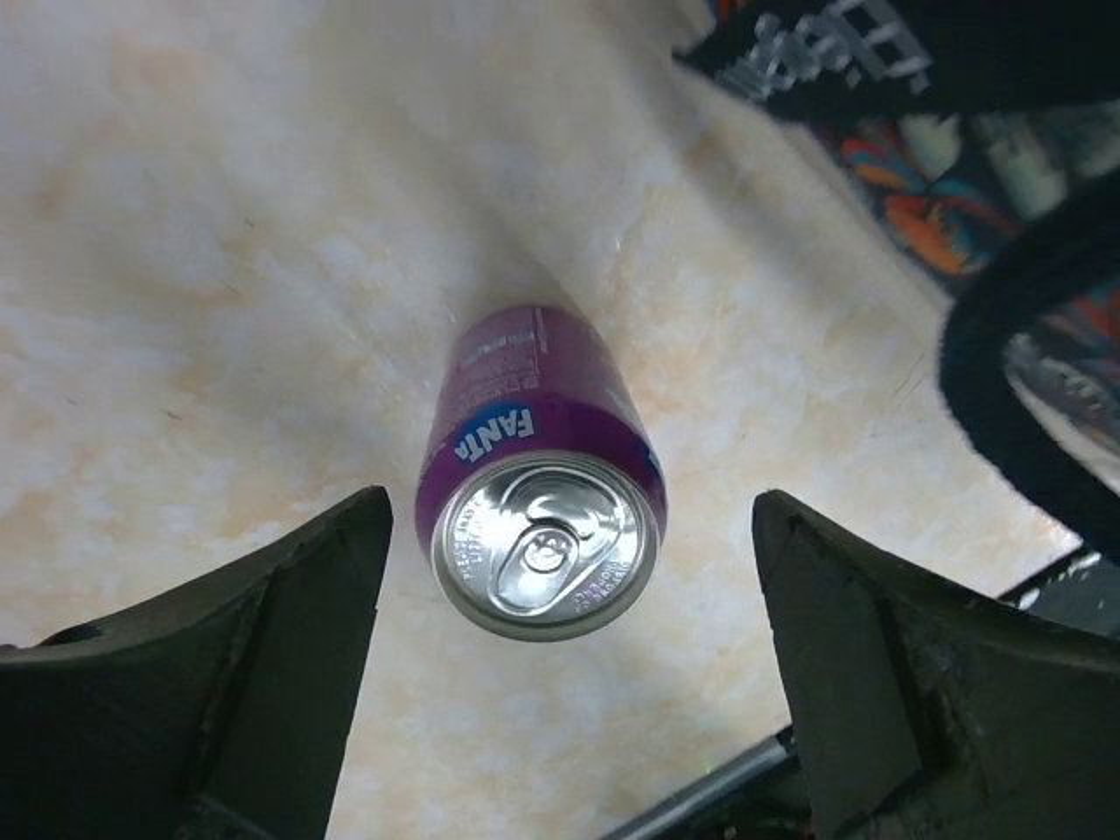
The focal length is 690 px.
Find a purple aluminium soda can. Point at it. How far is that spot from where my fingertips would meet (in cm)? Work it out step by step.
Where the fingertips would meet: at (573, 509), depth ≈ 14.9 cm
Purple aluminium soda can: at (543, 508), depth ≈ 15.6 cm
Forward = object depth - fingertip depth = 15.6 - 14.9 = 0.7 cm
Right of the fingertips ≈ -0.7 cm
Down from the fingertips ≈ 0.1 cm
Total distance = sqrt(forward^2 + right^2 + down^2) = sqrt(0.7^2 + (-0.7)^2 + 0.1^2) = 1.0 cm
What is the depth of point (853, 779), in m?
0.097
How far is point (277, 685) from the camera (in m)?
0.093
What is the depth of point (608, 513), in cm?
15.9
